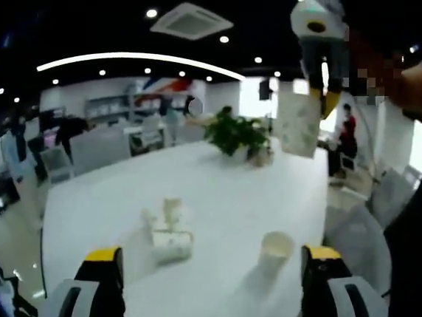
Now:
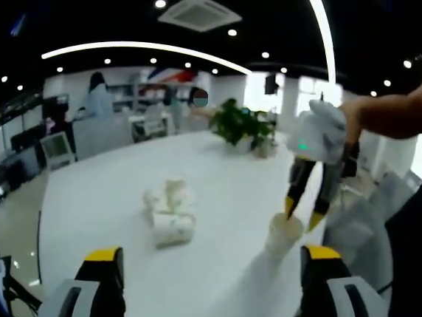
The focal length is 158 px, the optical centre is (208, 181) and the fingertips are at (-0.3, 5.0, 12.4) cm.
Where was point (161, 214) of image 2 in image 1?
[159, 233]
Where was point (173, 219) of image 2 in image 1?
[171, 238]
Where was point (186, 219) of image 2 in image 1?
[184, 237]
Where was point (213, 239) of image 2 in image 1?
[211, 254]
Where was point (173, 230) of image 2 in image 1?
[171, 249]
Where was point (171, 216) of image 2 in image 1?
[169, 234]
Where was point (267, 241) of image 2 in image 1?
[262, 256]
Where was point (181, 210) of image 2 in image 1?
[179, 227]
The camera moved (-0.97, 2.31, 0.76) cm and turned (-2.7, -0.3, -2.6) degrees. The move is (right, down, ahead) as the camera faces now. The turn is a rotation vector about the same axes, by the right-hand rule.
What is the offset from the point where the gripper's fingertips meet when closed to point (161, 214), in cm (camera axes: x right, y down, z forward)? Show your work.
Same point in image 1: (159, 233)
Lens distortion: small
Without the rotation = (159, 233) rotated by (2.7, 0.3, 2.6) degrees = (158, 223)
Parallax in y = 223 - 214 = 9 px, too small to triangulate
Estimated depth ≈ 33.9 cm
Right of the camera ≈ -10.7 cm
Down from the camera ≈ 7.5 cm
Offset = (right, down, depth) - fingertips = (-10.7, 7.5, 33.9) - (-0.3, 5.0, 12.4) = (-10.4, 2.5, 21.5) cm
Between the fingers? no
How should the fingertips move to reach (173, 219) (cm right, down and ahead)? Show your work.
Same point in image 1: (171, 238)
Lens distortion: small
Without the rotation = (171, 238) rotated by (2.7, 0.3, 2.6) degrees = (170, 228)
Parallax in y = 228 - 219 = 9 px, too small to triangulate
Estimated depth ≈ 32.5 cm
Right of the camera ≈ -7.6 cm
Down from the camera ≈ 8.2 cm
Offset = (right, down, depth) - fingertips = (-7.6, 8.2, 32.5) - (-0.3, 5.0, 12.4) = (-7.3, 3.2, 20.1) cm
Between the fingers? no
